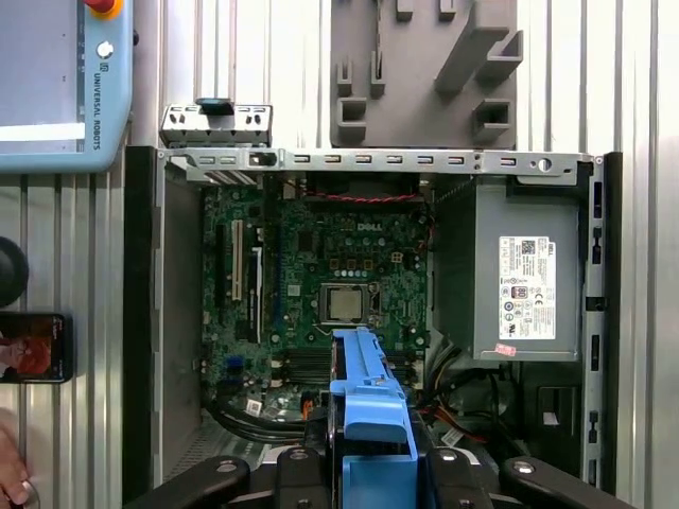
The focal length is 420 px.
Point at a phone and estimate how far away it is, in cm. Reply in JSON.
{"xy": [36, 339], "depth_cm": 46.1}
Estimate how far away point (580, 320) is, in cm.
31.2
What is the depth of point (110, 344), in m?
0.476
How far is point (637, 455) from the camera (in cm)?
47.1
